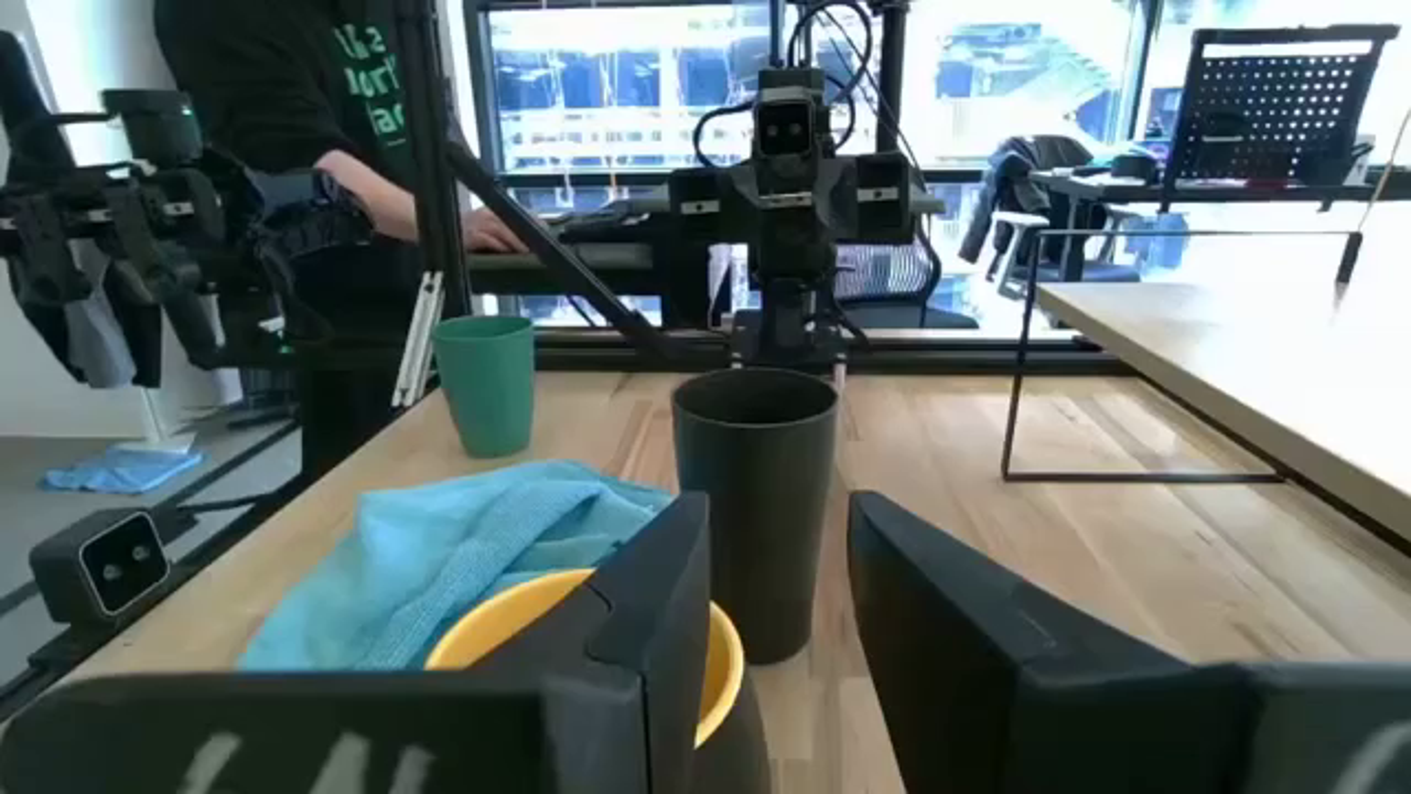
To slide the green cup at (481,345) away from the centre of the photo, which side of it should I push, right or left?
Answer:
right
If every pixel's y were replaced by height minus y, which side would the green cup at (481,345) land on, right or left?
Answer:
left
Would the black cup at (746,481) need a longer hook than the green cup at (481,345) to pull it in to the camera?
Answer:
no
